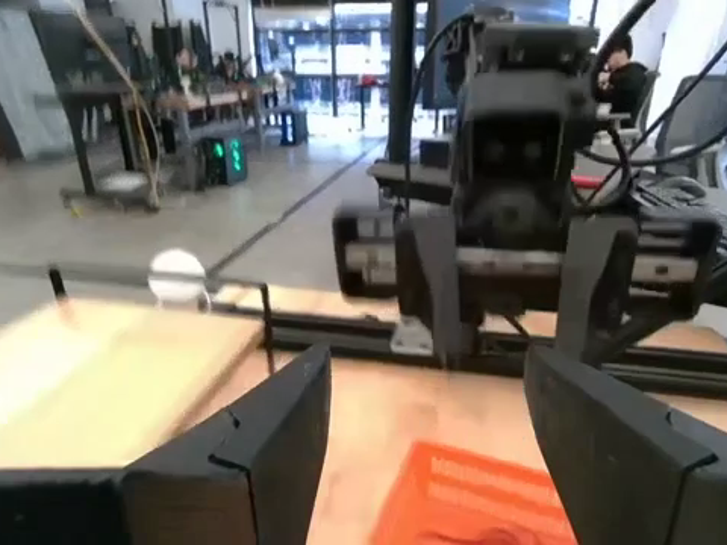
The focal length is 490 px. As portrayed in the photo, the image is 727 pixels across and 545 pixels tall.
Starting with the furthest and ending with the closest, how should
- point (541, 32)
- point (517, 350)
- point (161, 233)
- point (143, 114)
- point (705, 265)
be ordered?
point (143, 114)
point (161, 233)
point (517, 350)
point (541, 32)
point (705, 265)

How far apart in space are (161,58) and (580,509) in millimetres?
5106

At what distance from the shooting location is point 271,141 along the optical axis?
5.121 meters

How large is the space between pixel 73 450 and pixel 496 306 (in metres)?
0.243

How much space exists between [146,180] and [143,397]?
420.7cm

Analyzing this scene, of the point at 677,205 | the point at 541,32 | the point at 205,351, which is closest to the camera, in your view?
the point at 541,32

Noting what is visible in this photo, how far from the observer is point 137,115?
4.030m

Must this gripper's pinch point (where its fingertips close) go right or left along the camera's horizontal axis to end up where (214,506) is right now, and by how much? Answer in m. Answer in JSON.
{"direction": "left", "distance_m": 0.029}

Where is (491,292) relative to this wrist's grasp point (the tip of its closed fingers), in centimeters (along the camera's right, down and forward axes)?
(5.1, -1.0, 13.7)

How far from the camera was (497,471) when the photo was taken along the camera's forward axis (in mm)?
386

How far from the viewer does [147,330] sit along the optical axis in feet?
1.289

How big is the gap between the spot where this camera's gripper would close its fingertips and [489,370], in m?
0.505

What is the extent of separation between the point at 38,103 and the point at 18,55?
0.414 meters

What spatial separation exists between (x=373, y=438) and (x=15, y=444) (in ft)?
0.988

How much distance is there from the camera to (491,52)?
269mm

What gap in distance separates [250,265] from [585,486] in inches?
113.55

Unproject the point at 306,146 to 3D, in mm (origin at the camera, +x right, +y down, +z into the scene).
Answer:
(-593, -1330, 5201)

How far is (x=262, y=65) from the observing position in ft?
15.939

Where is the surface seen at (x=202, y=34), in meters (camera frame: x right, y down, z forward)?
(-1.487, -2.204, 4.578)

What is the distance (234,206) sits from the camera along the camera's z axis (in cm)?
396.0

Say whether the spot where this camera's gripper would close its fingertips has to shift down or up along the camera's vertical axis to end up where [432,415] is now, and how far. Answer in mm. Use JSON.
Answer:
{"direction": "down", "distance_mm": 132}

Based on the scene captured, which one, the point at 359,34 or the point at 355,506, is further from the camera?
the point at 359,34

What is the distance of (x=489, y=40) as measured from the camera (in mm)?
268

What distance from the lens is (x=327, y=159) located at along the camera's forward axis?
5.046 metres

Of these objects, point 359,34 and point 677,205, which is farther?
point 359,34

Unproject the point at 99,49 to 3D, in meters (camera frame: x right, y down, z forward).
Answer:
(-2.057, -1.741, 3.880)

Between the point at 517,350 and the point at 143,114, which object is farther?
the point at 143,114
